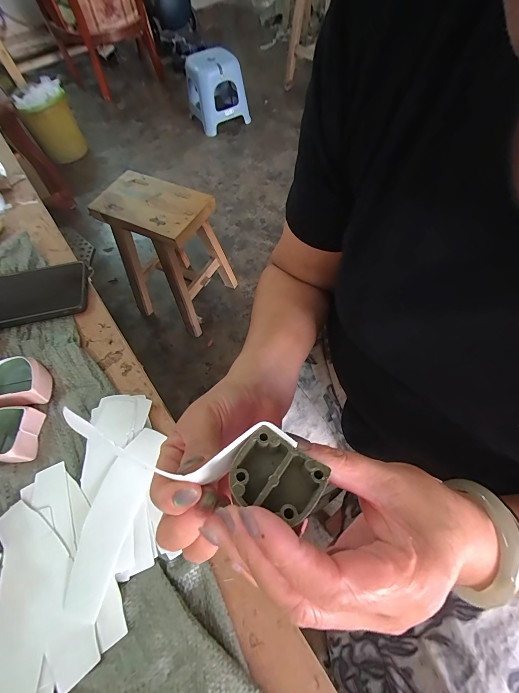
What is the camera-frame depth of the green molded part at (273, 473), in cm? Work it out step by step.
Edge pixels: (235, 456), (316, 506)
Real size parallel to the image plane ≈ 4.8 cm
Apparent size = √((316 − 235)² + (506 − 456)²) = 95 px
Focal length ≈ 310 px
Distance = focal length × real size / apparent size = 310 × 4.8 / 95 = 15.7 cm
